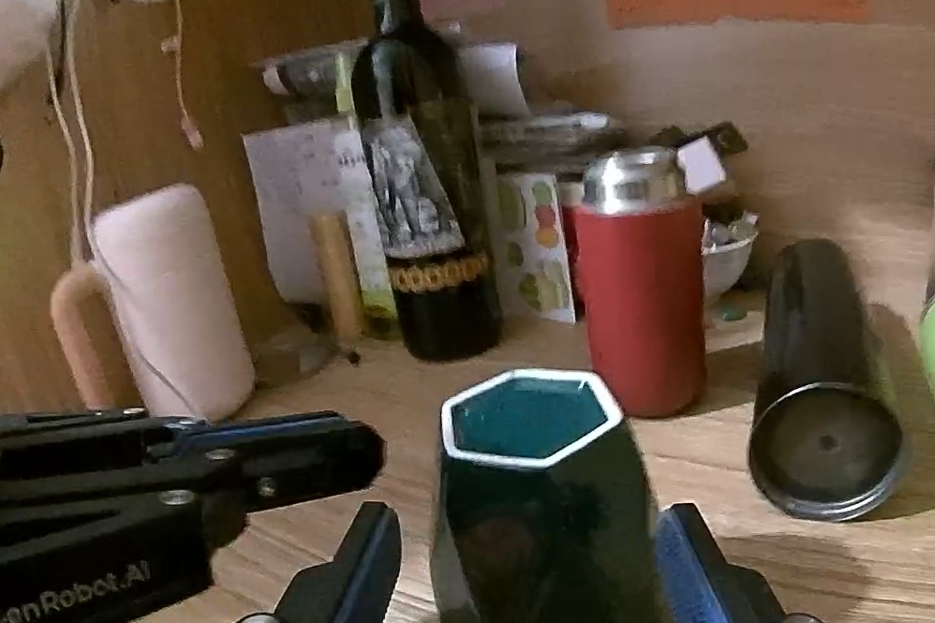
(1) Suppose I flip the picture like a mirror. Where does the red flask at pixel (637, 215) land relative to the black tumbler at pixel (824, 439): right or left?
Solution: right
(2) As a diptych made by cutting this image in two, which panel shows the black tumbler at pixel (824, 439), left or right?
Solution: right
